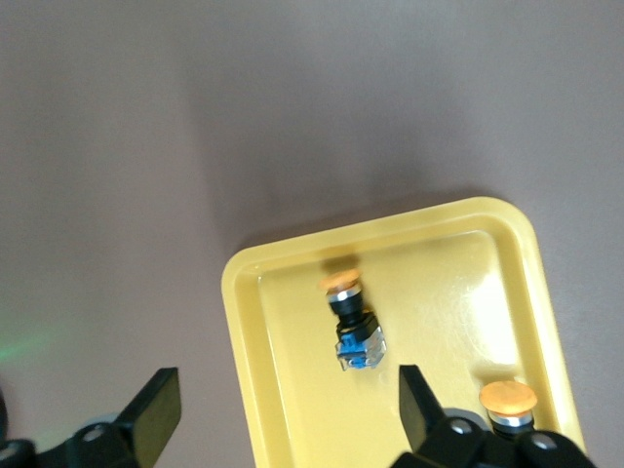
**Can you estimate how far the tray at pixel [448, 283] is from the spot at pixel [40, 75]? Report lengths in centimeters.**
Somewhere around 53.4 cm.

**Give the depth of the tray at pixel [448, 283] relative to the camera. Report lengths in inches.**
Depth: 12.2 in.

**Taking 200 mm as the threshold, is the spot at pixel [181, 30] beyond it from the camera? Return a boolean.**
True

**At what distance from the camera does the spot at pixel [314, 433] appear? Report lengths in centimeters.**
Looks like 35.2 cm.

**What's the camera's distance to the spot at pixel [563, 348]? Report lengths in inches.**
That's 11.1 in.

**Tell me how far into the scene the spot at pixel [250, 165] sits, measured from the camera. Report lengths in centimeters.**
Estimated at 36.9 cm.

